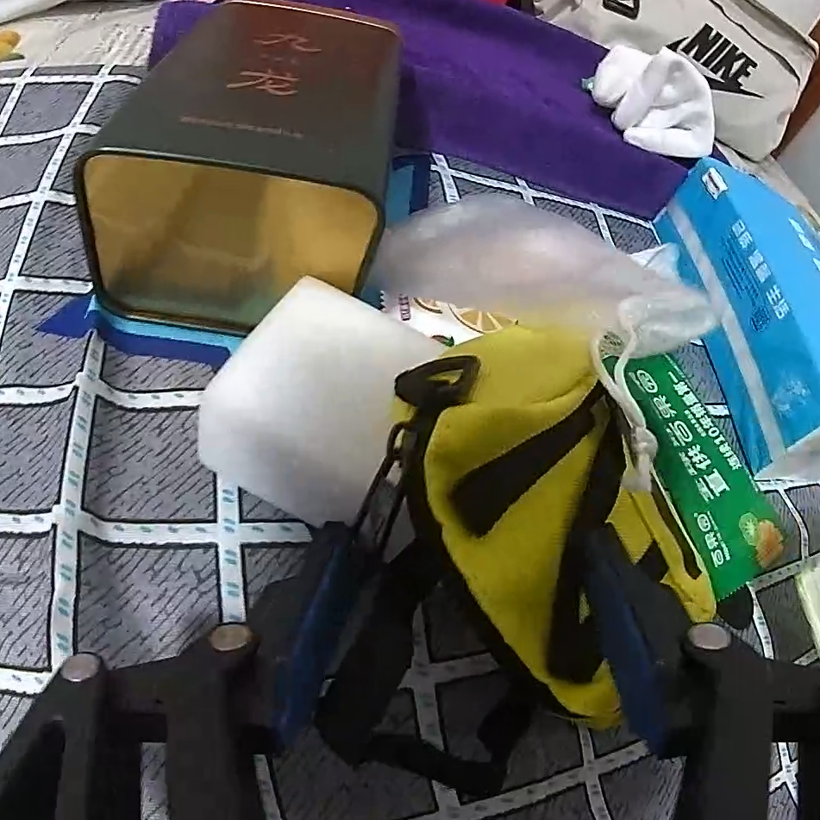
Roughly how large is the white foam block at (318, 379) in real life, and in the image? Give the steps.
Actual size ≈ 5.4 cm
Edges: (257, 496), (360, 302)
Size in pixels = √((360 − 257)² + (496 − 302)²) = 220 px
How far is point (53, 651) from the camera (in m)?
0.077
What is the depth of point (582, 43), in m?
0.356
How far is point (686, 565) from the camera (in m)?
0.137
